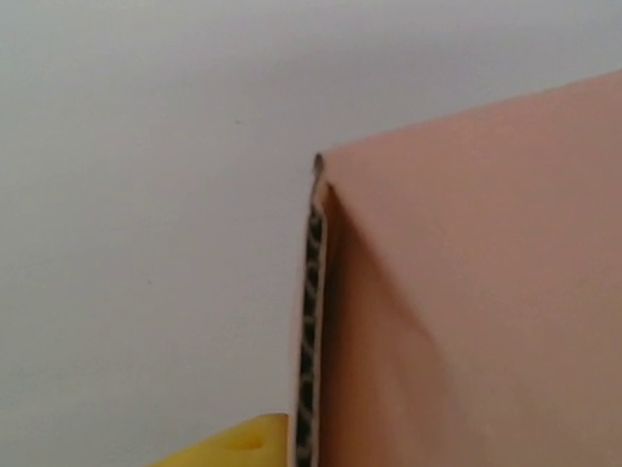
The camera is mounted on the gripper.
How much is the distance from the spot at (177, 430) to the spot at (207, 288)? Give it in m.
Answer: Estimated: 0.069 metres.
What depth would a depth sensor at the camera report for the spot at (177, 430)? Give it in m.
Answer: 0.243 metres, roughly.
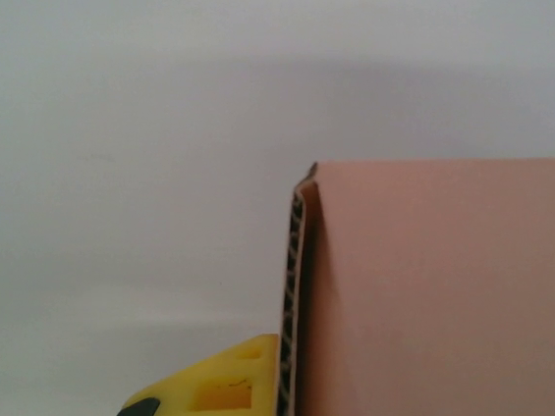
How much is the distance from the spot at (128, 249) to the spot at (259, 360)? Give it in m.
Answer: Estimated: 0.157 metres.
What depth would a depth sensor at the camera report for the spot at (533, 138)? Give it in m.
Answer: 0.283 metres, roughly.
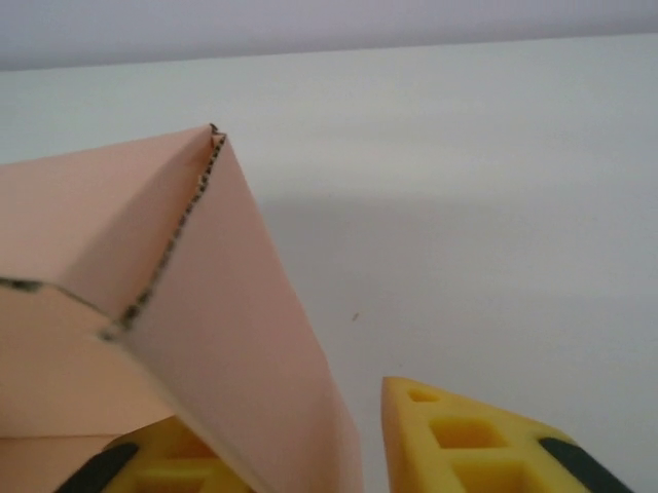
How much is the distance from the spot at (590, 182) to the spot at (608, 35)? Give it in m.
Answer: Estimated: 0.194 metres.
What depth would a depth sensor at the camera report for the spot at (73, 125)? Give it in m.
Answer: 0.406 metres, roughly.
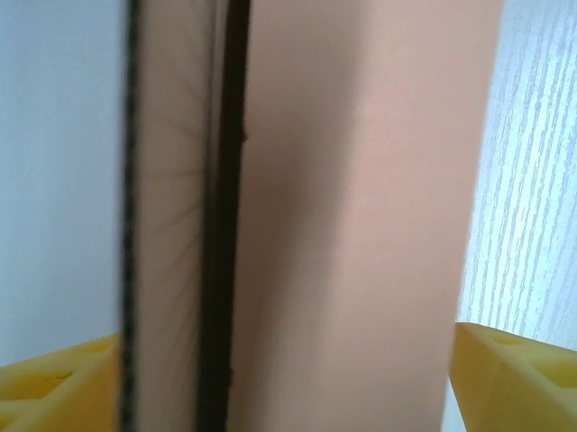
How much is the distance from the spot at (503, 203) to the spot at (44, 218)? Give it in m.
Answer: Estimated: 0.225 metres.
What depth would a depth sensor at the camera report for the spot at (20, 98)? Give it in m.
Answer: 0.182 metres, roughly.
